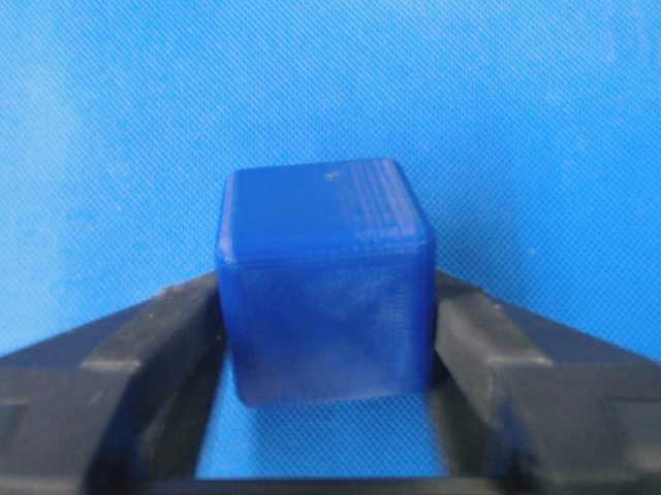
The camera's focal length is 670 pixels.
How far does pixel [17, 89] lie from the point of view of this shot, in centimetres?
~17.8 cm
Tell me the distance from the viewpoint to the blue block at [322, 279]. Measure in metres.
~0.114 m
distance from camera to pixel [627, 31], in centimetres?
~17.9 cm
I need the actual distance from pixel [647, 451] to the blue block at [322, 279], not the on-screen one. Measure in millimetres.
~56 mm
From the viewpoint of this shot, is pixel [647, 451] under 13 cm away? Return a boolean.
true
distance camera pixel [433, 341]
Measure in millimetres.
~130 mm
